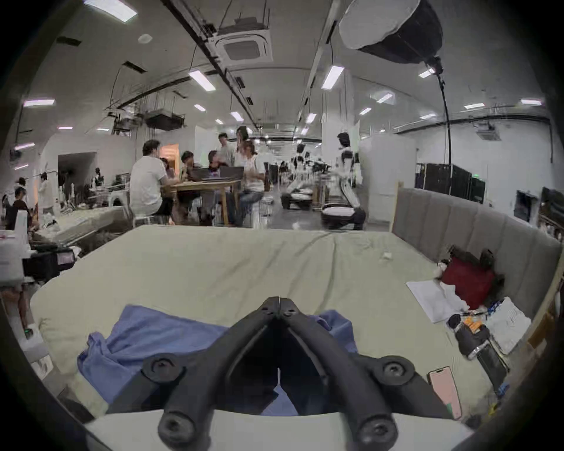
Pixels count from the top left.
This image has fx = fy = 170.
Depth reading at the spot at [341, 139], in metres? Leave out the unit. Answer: 2.3
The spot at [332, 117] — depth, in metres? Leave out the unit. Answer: 4.9
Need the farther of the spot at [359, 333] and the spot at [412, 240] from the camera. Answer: spot at [412, 240]
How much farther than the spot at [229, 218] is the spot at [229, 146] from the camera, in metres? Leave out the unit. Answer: 0.7
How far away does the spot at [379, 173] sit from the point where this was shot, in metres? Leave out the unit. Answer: 2.6
